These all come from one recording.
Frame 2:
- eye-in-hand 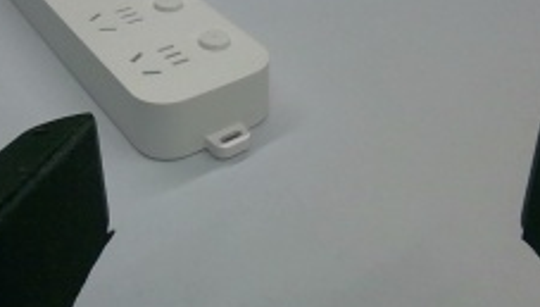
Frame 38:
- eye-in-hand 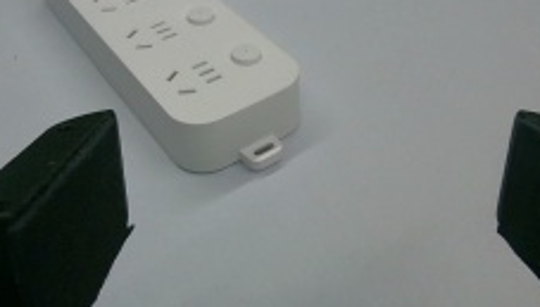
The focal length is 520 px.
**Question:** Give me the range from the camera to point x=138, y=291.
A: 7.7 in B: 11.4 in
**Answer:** A

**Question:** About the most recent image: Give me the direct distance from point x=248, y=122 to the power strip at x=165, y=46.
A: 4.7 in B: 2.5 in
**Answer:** B

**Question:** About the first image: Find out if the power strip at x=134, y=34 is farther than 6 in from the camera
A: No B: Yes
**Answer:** B

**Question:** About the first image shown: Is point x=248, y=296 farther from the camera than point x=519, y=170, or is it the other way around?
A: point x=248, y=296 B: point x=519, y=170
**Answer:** B

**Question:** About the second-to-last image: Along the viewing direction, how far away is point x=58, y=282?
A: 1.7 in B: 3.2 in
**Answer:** B

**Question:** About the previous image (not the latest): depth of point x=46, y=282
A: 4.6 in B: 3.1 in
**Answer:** B

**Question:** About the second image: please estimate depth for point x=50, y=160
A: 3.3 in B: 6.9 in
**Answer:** A

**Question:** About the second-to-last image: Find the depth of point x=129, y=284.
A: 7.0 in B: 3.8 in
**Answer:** A

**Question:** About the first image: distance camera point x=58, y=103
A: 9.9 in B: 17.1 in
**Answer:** A

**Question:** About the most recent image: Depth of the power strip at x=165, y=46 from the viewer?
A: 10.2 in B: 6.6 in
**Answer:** A

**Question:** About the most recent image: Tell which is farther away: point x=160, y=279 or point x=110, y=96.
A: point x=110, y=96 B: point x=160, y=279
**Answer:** A

